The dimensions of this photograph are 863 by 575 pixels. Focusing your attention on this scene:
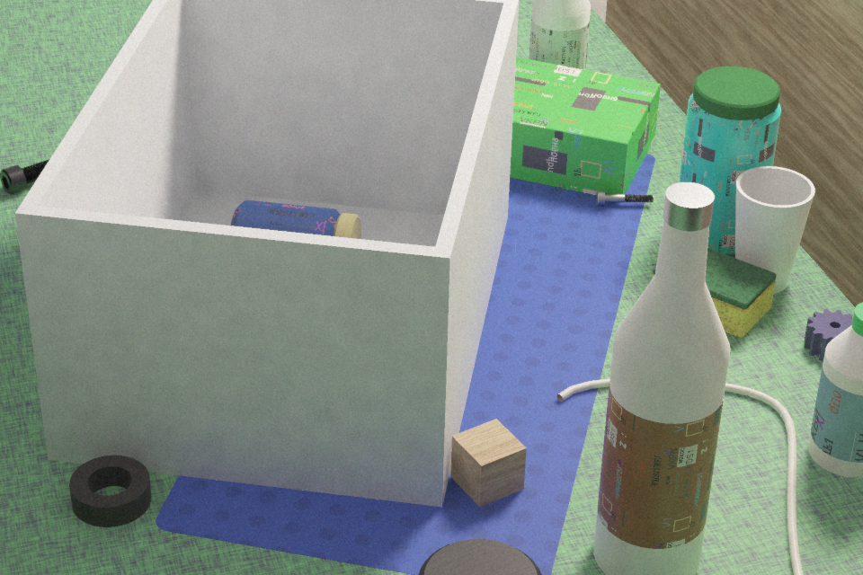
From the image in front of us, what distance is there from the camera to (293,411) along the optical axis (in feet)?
4.230

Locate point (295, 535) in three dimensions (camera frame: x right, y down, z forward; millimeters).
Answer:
(-98, 178, 1292)

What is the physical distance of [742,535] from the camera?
1.301 metres

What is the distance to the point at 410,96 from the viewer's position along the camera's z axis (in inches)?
62.02

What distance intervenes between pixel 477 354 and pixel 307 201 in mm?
271

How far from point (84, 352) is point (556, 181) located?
55.8cm

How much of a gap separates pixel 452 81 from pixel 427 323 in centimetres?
39.1

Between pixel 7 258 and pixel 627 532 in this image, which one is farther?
pixel 7 258

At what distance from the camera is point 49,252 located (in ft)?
4.077

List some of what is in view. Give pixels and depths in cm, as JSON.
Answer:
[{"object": "jar", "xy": [728, 139], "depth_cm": 152.7}, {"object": "bolt", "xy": [621, 198], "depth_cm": 165.7}]

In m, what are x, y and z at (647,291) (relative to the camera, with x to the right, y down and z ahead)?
(0.138, 0.003, 1.152)

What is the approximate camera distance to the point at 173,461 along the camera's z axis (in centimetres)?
133.5

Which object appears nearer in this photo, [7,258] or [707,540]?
[707,540]

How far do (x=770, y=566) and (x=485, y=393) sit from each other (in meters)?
0.275

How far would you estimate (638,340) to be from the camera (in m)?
1.153

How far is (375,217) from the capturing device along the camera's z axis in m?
1.634

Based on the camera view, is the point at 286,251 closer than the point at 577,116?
Yes

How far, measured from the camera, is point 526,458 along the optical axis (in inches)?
53.78
